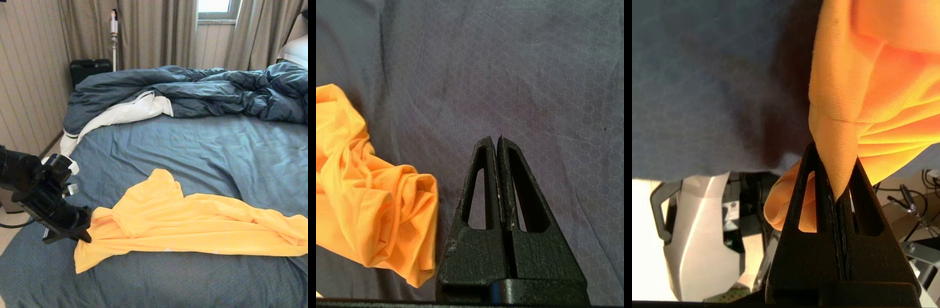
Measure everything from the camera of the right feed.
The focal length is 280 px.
Tell me the distance from the viewpoint to the spot at pixel 716,76. Give it in inches. Round it.
That's 5 in.
The spot at pixel 716,139 is further than the spot at pixel 718,91 by how much, in inches? Round it.
The spot at pixel 716,139 is farther by 1 in.
How far is the spot at pixel 784,24 from me, looking through this camera, in inches? Round it.
It's roughly 4 in from the lens.
If I'm looking through this camera, how far away is the spot at pixel 760,59, in inches? Round it.
Depth: 5 in.
Range to the spot at pixel 779,111, in inches? Round it.
It's roughly 6 in from the lens.
how far away is the spot at pixel 725,54 from the camera in this shot
Give it in inches. Round it.
Its depth is about 4 in.
